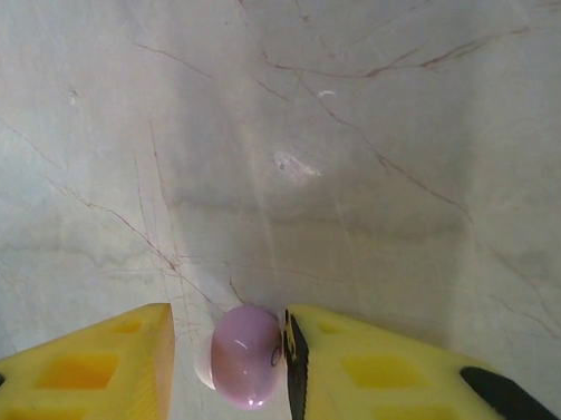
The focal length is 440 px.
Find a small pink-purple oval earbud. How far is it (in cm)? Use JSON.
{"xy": [245, 347], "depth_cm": 9.2}
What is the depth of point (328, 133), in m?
0.078
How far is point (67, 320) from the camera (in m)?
0.160
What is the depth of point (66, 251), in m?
0.147
